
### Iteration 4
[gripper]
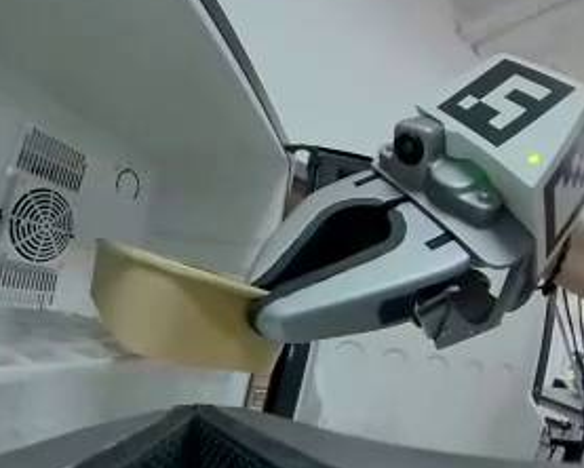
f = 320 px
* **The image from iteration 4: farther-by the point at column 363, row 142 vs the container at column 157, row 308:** 90.0 centimetres
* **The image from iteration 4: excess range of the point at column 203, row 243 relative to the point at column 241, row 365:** 25.7 centimetres

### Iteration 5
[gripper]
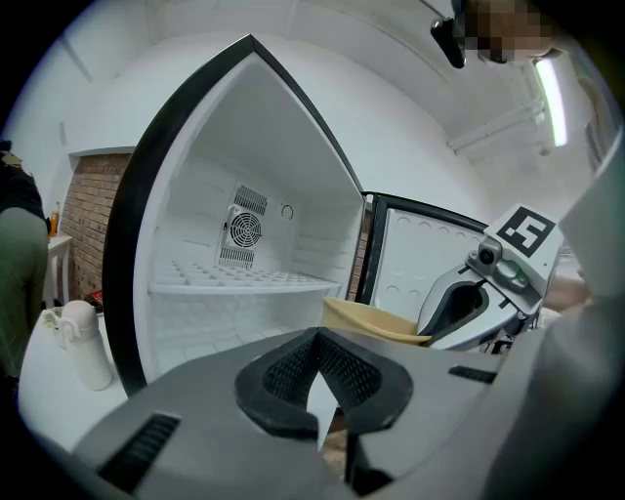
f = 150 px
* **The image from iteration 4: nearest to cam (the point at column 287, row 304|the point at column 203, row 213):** the point at column 287, row 304
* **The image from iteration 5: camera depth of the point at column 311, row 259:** 43.1 centimetres
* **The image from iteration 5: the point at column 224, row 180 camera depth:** 26.4 centimetres
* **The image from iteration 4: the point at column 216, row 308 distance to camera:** 14.0 centimetres
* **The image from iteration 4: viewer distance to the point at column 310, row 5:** 96.9 centimetres
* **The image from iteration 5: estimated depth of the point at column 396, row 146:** 81.0 centimetres
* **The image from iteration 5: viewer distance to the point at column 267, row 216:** 37.5 centimetres
